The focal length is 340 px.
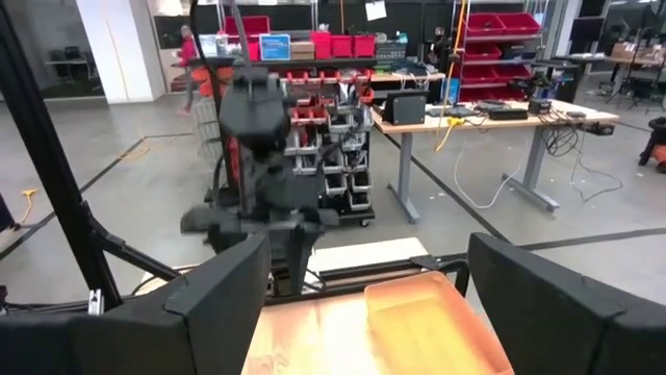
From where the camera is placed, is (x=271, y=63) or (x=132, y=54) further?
(x=132, y=54)

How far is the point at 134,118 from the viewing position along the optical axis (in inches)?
220.55

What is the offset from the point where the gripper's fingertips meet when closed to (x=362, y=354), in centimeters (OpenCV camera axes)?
(4.4, 29.7, 53.0)

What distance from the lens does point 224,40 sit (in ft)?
8.50

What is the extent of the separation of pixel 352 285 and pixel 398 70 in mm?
4547

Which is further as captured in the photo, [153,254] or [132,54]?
[132,54]

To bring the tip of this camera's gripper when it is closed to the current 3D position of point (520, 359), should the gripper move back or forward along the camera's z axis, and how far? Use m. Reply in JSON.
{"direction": "back", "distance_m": 0.029}

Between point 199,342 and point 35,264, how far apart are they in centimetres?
300.7

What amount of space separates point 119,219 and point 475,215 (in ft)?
9.83

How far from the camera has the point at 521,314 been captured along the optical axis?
0.08 metres

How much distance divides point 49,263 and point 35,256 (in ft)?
0.53

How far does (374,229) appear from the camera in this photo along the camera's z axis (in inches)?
102.48

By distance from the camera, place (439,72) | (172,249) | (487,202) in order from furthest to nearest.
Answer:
(439,72) → (487,202) → (172,249)

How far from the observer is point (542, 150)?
9.383ft

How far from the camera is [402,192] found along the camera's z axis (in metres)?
2.90

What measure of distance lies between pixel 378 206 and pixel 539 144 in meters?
1.47

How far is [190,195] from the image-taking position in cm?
314.8

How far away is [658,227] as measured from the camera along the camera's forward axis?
2555 millimetres

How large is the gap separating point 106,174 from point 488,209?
3943mm

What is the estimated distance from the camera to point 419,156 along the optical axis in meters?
4.02

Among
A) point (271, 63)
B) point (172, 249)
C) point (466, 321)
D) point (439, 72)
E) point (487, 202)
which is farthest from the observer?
point (439, 72)

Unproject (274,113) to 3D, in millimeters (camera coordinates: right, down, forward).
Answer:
(-59, -75, 327)

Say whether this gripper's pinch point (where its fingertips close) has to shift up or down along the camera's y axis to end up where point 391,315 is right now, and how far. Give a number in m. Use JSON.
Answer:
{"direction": "down", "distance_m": 0.249}

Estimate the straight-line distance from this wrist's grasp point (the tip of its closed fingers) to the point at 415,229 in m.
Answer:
2.58

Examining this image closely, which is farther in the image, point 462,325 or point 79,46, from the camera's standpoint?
point 79,46

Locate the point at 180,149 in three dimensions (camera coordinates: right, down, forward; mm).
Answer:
(-2017, -533, 4367)

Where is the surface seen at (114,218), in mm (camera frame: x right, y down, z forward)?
(-1864, 238, 2817)
